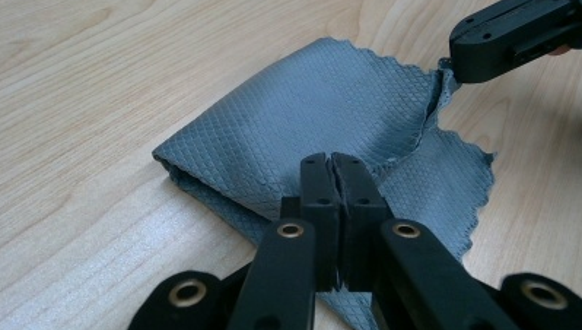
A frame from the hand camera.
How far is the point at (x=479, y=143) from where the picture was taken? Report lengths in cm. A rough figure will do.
19 cm

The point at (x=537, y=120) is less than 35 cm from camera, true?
yes

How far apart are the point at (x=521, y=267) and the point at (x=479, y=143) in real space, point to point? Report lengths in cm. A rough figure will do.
7 cm

